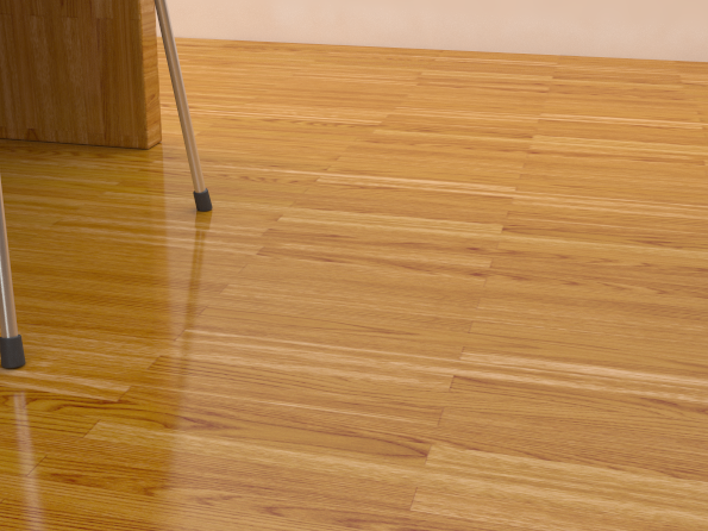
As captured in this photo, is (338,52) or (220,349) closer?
(220,349)

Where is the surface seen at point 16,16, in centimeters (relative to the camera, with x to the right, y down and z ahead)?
(-44, -33, 138)

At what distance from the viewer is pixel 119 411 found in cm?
72

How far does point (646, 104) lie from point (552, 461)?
117 centimetres

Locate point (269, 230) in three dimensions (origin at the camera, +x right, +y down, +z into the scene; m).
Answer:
(-0.09, -0.04, 1.10)

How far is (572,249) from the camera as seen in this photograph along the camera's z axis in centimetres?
106

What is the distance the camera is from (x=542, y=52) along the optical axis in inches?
86.0

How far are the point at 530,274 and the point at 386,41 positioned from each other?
4.42 feet

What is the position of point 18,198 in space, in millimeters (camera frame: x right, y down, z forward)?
(-382, -76, 1191)

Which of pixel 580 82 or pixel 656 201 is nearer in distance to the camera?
pixel 656 201

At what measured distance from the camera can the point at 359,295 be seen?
932 mm

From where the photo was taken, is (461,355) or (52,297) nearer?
(461,355)

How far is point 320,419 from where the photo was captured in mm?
718

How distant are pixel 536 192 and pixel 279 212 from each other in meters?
0.31

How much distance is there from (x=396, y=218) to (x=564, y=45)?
3.81ft

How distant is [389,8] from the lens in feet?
7.29

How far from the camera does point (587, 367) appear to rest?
31.7 inches

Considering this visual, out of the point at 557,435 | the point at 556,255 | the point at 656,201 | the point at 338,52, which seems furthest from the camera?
the point at 338,52

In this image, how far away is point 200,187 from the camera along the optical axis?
1.14 metres

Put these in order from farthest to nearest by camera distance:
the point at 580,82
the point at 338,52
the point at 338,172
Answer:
the point at 338,52 > the point at 580,82 > the point at 338,172

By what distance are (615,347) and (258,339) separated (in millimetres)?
283

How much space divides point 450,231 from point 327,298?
0.23 metres

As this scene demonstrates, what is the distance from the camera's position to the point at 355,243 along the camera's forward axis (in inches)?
41.9
